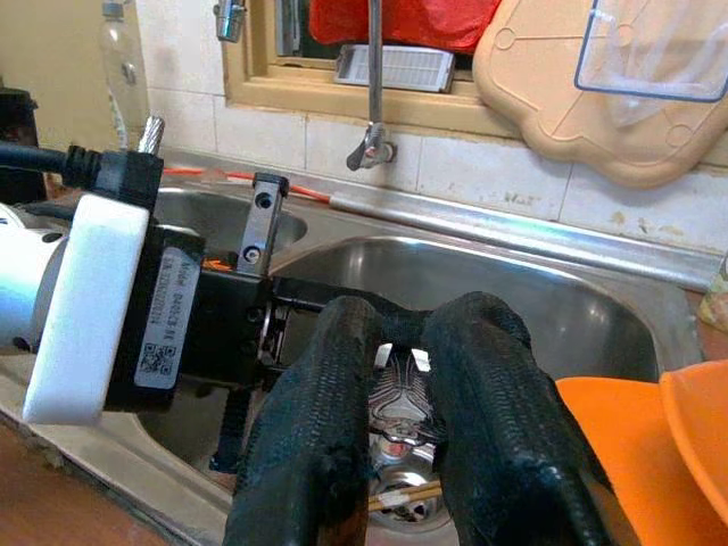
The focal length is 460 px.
- Roughly how long would you say the white sticker at (157,364) is, in mm?
- ~39 mm
- Can you estimate how wide the white sticker at (157,364) actually is, in mm?
- ~10 mm
- the depth at the white sticker at (157,364), in mm?
- ~129 mm
